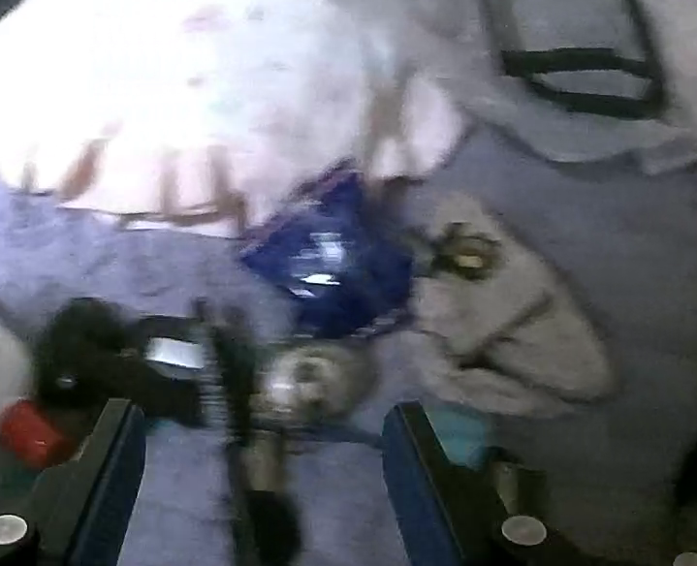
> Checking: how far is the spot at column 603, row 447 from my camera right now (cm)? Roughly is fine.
28 cm
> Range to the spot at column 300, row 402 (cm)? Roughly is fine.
26 cm
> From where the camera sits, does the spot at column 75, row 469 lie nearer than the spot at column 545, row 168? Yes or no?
yes
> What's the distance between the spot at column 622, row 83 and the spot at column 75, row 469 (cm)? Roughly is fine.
41 cm
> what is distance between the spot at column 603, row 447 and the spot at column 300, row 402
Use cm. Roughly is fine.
16 cm
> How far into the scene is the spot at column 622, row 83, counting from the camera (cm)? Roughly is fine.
37 cm
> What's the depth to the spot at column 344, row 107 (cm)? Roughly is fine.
33 cm
